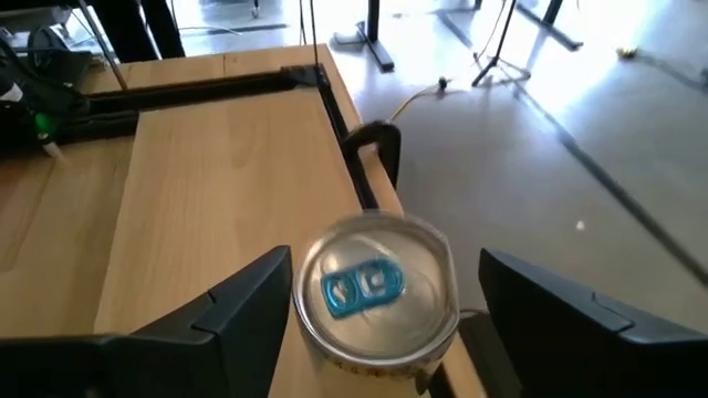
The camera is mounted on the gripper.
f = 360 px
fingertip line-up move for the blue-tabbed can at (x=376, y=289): Left 0.5 centimeters and down 1.2 centimeters
